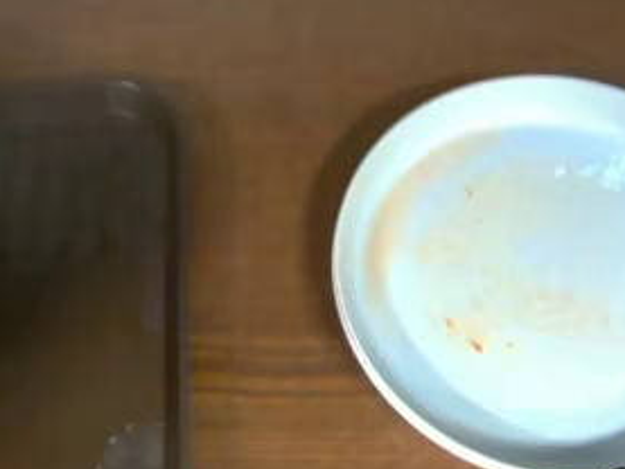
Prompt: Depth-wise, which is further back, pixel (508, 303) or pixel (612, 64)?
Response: Pixel (612, 64).

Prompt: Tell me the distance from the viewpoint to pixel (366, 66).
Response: About 40.8 cm.

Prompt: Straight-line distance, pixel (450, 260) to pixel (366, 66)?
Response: About 12.5 cm.

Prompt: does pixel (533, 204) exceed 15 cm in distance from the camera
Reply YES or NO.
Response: YES.

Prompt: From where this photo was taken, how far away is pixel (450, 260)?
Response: About 34.8 cm.

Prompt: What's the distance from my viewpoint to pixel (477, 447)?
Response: About 30.4 cm.

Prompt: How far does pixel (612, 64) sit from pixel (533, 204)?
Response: About 10.8 cm.

